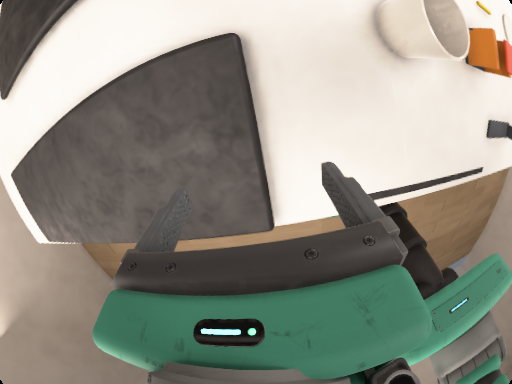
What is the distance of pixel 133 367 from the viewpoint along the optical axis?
1491 millimetres

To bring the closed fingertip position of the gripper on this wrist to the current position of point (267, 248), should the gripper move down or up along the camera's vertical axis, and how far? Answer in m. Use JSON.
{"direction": "down", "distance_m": 0.025}

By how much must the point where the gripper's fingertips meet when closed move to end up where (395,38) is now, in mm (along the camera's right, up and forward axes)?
(164, 172, -26)

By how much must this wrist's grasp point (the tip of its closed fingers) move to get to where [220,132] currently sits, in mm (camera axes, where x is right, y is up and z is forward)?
(-37, 61, 50)

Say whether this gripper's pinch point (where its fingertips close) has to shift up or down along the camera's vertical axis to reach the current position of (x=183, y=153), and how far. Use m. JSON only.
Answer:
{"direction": "up", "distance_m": 0.041}

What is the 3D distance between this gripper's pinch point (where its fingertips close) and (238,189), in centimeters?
9.1

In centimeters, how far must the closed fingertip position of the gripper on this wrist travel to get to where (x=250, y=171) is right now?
7.8

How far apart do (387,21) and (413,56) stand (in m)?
0.055

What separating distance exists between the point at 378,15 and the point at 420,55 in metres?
0.071

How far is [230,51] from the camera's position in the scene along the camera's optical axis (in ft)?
0.513

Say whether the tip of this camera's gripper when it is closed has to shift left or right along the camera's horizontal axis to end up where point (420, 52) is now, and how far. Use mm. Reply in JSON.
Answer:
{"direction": "right", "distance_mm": 185}

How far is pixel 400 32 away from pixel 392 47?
1.51 inches

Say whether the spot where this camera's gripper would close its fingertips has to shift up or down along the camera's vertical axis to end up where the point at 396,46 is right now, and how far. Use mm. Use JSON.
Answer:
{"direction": "up", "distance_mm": 171}

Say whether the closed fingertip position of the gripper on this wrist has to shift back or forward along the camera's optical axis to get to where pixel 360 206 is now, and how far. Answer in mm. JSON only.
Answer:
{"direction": "back", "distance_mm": 64}

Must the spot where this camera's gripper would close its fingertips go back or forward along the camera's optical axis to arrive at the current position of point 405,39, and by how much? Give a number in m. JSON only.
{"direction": "back", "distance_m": 0.038}

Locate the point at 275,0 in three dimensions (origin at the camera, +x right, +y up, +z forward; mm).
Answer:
(22, 215, 137)

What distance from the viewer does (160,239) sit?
104 millimetres

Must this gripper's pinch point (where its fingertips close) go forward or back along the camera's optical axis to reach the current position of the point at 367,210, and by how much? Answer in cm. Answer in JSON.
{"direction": "back", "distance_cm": 6.8}

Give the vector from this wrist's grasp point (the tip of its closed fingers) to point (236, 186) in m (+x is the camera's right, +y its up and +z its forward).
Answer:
(-0.022, 0.001, 0.086)

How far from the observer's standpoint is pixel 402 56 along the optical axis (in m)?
0.156
